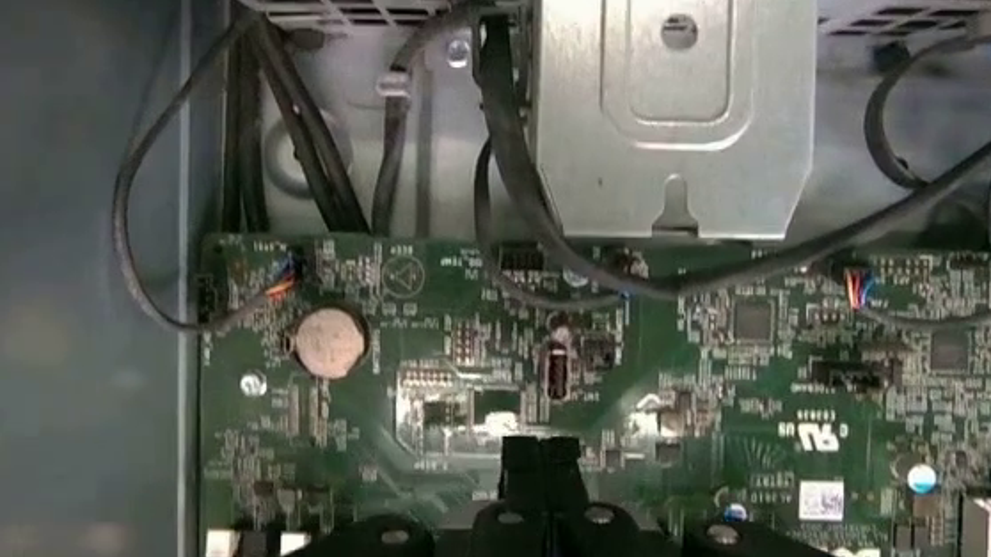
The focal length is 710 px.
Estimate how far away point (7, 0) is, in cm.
12.7
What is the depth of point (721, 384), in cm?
20.6
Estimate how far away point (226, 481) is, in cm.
20.9
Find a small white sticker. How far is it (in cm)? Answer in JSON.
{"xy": [819, 499], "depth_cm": 20.6}
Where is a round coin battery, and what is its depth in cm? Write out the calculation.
Position in the image: (327, 339)
Edge pixels: (304, 367), (355, 316)
Apparent size = sqrt((355 - 304)^2 + (367 - 316)^2) = 72 px
True size ≈ 2.1 cm
Depth = focal length * true size / apparent size = 710 * 2.1 / 72 = 20.7 cm
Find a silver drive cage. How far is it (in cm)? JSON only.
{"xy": [670, 22], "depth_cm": 12.3}
